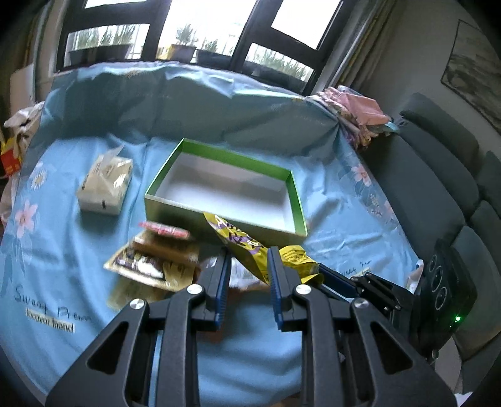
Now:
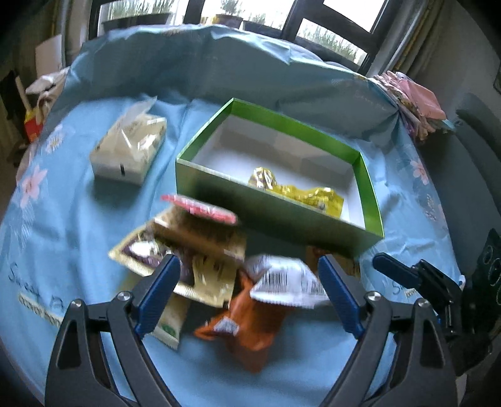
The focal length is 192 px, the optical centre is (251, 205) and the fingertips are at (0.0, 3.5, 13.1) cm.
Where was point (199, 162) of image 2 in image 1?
[160, 194]
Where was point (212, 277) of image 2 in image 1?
[177, 276]
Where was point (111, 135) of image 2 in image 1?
[92, 177]
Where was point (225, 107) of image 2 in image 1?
[177, 147]
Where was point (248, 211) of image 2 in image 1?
[199, 228]
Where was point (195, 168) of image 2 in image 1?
[158, 201]
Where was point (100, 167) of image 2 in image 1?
[85, 203]
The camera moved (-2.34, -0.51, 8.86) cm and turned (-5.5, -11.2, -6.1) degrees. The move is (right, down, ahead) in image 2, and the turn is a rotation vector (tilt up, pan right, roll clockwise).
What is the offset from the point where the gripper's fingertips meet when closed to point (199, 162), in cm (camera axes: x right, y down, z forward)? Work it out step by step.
Same point in image 1: (160, 194)
Lens distortion: small
With the camera's turn undone = (160, 194) rotated by (5.5, 11.2, 6.1) degrees = (204, 170)
Parallax in y = 170 − 162 = 8 px, too small to triangulate
Estimated depth ≈ 26.0 cm
Right of the camera ≈ -7.4 cm
Down from the camera ≈ -6.1 cm
From the fingertips = (right, down, depth) − fingertips = (-7.4, -6.1, 26.0) − (0.0, 3.5, 13.1) = (-7.4, -9.6, 12.9) cm
Between the fingers? no
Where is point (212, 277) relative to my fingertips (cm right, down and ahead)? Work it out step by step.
Same point in image 1: (177, 276)
Lens distortion: too large to triangulate
Estimated depth ≈ 16.8 cm
Right of the camera ≈ -3.7 cm
Down from the camera ≈ 6.8 cm
From the fingertips = (right, down, depth) − fingertips = (-3.7, 6.8, 16.8) − (0.0, 3.5, 13.1) = (-3.7, 3.3, 3.7) cm
Between the fingers? no
